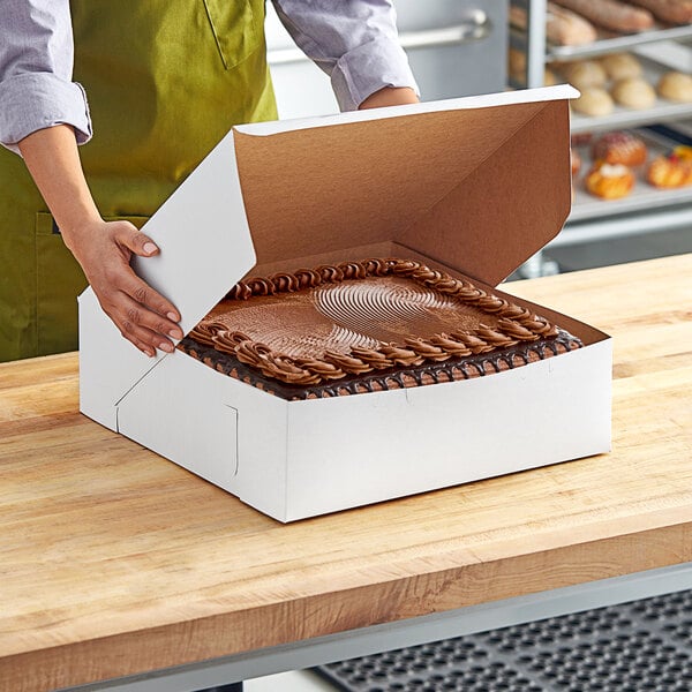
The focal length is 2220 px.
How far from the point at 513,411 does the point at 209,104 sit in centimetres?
109

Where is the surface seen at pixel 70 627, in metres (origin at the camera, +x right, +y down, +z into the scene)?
(-0.20, 0.20, 1.59)

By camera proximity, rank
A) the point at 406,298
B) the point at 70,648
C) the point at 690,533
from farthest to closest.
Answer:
the point at 406,298
the point at 690,533
the point at 70,648

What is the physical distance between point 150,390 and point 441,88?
3448mm

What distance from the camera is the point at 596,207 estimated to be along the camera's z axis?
5.81m

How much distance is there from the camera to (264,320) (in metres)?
2.08

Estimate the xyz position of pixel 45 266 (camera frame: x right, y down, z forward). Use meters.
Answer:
(-0.40, -0.10, 2.95)

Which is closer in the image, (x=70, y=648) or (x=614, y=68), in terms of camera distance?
(x=70, y=648)

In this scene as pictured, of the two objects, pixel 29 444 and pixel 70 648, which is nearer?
pixel 70 648

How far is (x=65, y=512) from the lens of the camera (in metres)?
1.89

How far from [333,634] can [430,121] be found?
53 cm

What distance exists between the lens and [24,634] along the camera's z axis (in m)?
1.58

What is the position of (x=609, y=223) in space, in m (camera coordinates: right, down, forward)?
(0.71, -0.33, 5.96)

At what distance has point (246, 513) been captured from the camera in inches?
74.3

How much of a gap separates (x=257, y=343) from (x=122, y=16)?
0.93 metres

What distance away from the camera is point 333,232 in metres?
2.30

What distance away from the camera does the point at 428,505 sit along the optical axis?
190 cm

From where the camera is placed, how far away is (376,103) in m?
2.64

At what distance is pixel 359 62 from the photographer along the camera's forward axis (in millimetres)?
2665

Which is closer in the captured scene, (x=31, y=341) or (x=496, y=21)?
(x=31, y=341)

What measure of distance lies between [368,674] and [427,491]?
1375mm

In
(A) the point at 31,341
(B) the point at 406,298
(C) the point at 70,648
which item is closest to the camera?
(C) the point at 70,648

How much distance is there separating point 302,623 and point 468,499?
11.1 inches
